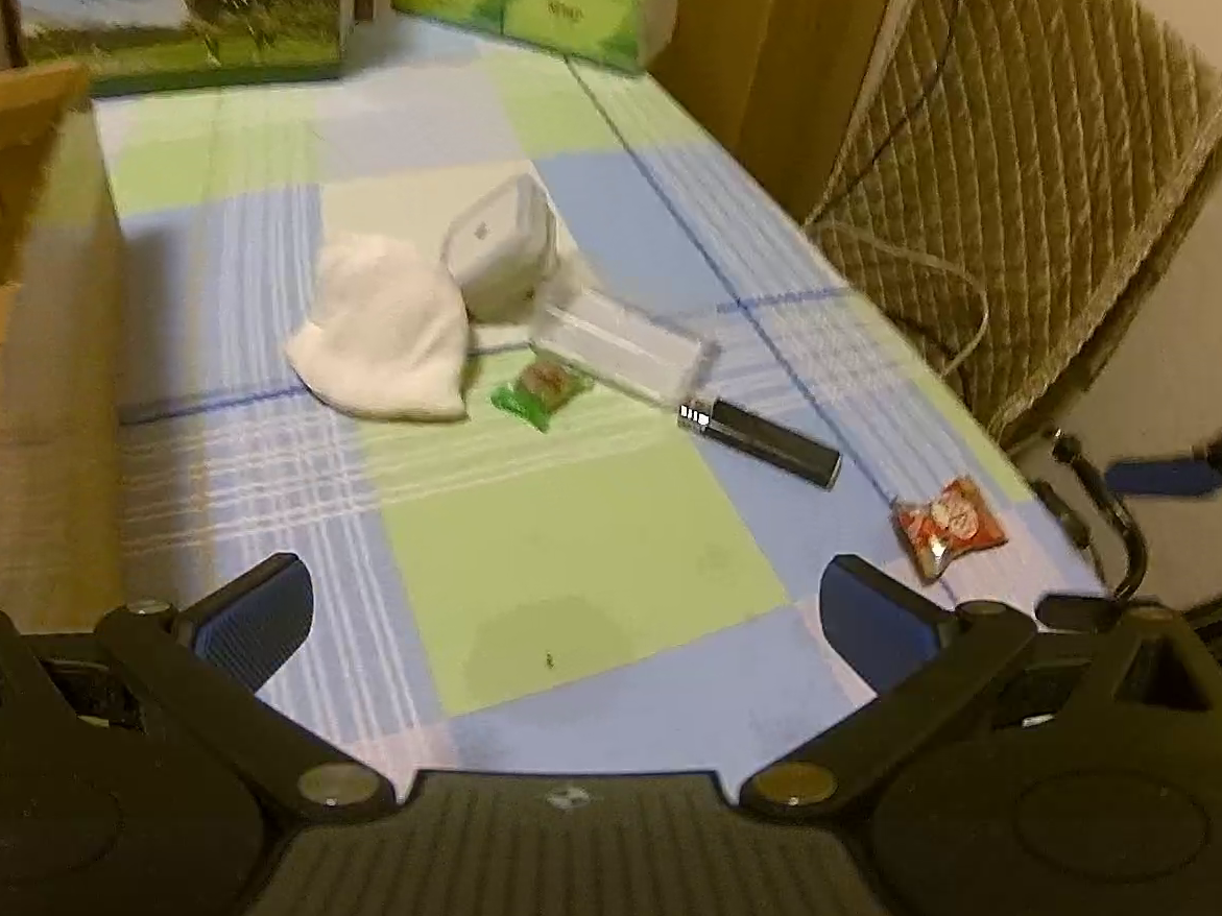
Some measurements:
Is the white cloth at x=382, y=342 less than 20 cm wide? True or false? True
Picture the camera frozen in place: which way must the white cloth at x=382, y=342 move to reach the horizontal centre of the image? right
